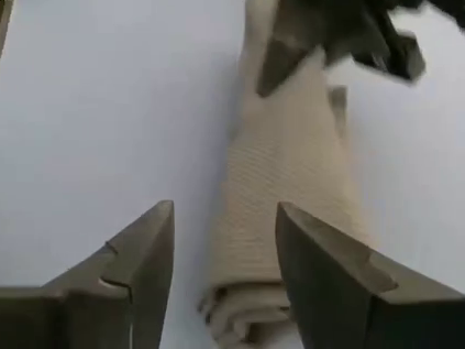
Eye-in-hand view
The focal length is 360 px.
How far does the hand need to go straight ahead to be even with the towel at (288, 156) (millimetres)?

Roughly 81 millimetres.

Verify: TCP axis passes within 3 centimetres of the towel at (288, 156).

No.

